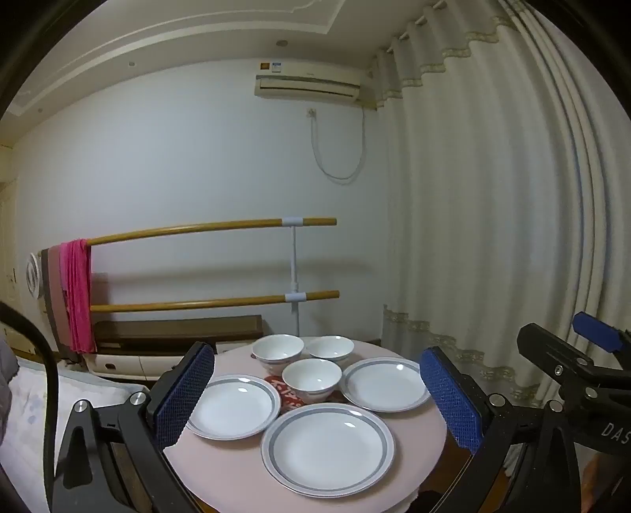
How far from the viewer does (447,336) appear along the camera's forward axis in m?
1.383

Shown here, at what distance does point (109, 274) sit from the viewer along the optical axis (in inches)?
60.72

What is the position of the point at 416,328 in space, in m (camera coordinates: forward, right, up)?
(1.663, 0.711, -0.365)

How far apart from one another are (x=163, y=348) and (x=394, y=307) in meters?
1.729

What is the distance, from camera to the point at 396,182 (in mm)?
1639

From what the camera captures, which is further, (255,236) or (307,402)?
(255,236)

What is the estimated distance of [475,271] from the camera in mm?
1140

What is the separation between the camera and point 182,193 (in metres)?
1.511

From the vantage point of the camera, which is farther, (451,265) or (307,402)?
(451,265)

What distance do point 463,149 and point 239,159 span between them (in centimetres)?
140.0

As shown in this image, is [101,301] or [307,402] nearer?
[307,402]

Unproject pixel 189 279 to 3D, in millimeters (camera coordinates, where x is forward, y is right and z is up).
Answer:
(1669, -921, -19)

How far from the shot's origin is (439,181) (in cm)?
132.9

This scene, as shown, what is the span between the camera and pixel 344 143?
5.304 ft

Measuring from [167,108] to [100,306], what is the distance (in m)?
1.548

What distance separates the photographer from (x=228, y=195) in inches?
61.85

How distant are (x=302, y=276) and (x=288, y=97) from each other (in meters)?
1.326
